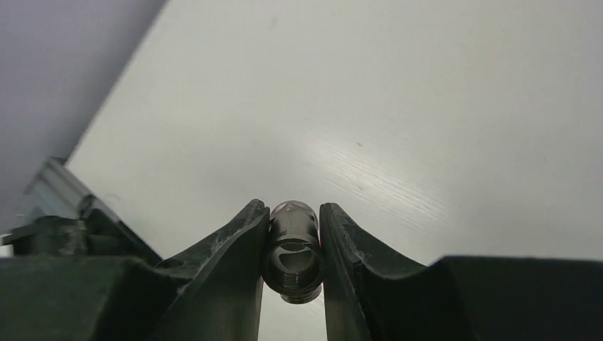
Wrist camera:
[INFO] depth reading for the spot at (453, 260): 3.4 cm
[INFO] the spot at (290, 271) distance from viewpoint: 12.0 cm
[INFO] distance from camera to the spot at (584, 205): 33.0 cm
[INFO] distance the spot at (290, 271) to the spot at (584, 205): 37.9 cm
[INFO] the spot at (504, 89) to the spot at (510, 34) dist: 8.0 cm
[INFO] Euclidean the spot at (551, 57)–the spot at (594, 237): 21.8 cm
